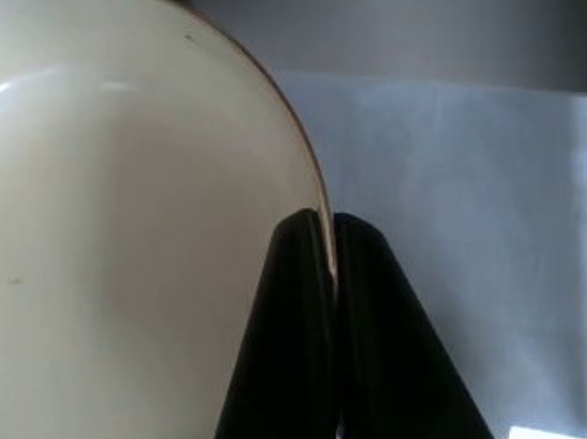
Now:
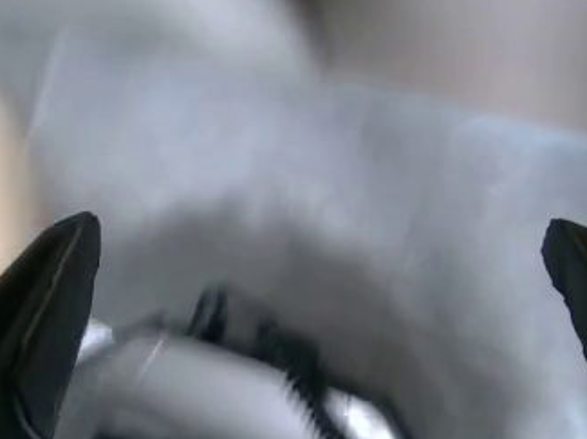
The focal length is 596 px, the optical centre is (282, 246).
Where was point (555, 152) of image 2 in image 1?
[462, 105]
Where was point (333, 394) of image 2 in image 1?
hidden
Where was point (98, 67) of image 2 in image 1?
out of view
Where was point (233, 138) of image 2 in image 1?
hidden
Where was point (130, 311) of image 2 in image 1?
hidden
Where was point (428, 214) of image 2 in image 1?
[350, 190]
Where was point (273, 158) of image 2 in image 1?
hidden
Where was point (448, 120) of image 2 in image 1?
[351, 91]
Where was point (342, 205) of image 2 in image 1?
hidden
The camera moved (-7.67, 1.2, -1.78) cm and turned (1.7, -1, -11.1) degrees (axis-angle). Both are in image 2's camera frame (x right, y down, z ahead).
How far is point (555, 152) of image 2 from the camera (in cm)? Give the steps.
Match in image 1: (462, 105)
Lens distortion: small
Without the rotation = (462, 105) rotated by (-1.7, 1, 11.1) degrees = (494, 161)
Parallax in x = 494 - 555 = -61 px
Pixels from centre = 494 - 282 = 212 px
Depth = (focal length * move right - pixels from centre * move ahead) / parallax = (596 * (-7.67) - 212 * (-1.78)) / (-61) = (-4571.32 - (-377.36)) / (-61) = -4193.96 / (-61) = 68.8 cm
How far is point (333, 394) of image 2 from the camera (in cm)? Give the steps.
Match in image 1: hidden, so can't triangulate
Depth ≈ 51.6 cm
